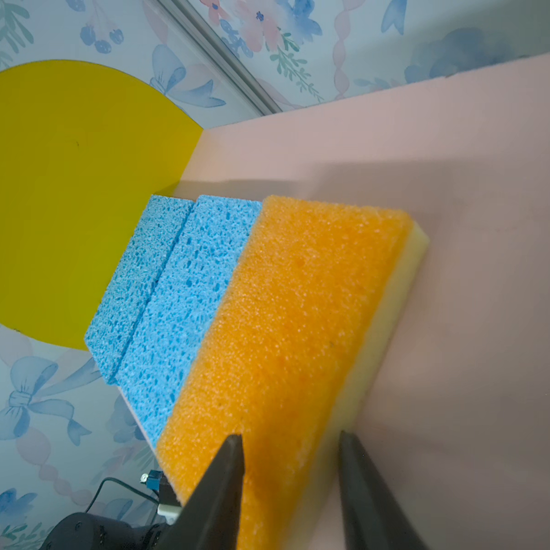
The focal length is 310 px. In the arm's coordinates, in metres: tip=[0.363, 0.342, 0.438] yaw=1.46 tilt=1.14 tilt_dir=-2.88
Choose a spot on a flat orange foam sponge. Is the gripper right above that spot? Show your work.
Flat orange foam sponge: pixel (292, 310)
Spot straight below the gripper: (287, 450)
Offset right in the image ≈ 0.007 m
Offset up in the image ≈ 0.040 m
Image right, in the arm's axes = (cos(yaw), sin(yaw)) = (cos(1.46), sin(1.46)) = (0.111, 0.994)
Image up, in the arm's axes = (-sin(yaw), cos(yaw)) = (-0.994, 0.111)
Move = offset right × image right + offset up × image up = 0.007 × (0.111, 0.994) + 0.040 × (-0.994, 0.111) = (-0.039, 0.011) m
New position = tip + move = (0.363, 0.342) + (-0.039, 0.011) = (0.324, 0.353) m
Distance to move = √((-0.039)² + 0.011²) = 0.041 m
Lined up (within 0.02 m)? 0.041 ≥ 0.02, so no
